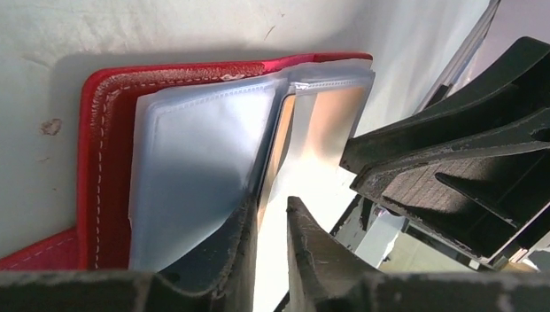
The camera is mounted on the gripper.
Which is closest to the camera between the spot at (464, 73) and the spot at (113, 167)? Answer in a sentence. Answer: Pretty sure it's the spot at (113, 167).
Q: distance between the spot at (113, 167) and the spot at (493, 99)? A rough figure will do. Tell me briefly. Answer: Roughly 18 cm.
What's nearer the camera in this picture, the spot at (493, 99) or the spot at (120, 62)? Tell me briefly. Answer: Closer: the spot at (120, 62)
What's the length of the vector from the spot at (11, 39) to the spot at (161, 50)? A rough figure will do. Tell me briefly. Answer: ~3 cm
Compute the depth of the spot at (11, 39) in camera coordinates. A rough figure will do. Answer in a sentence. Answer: The camera is 6 cm from the spot at (11, 39).
